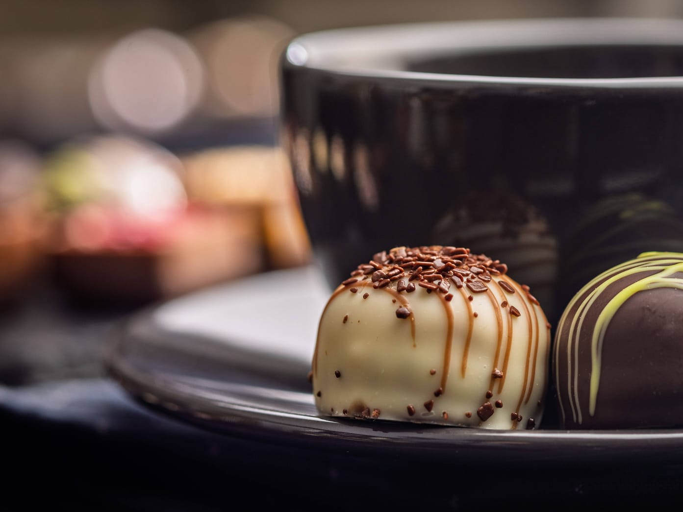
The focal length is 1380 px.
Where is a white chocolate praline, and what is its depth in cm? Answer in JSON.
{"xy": [433, 355], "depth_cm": 15.8}
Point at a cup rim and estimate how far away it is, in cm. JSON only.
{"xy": [569, 32], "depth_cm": 25.2}
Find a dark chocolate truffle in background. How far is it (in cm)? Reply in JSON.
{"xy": [668, 348], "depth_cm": 15.6}
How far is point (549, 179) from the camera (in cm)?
17.6
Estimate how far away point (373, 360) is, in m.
0.16
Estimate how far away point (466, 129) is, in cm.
17.7
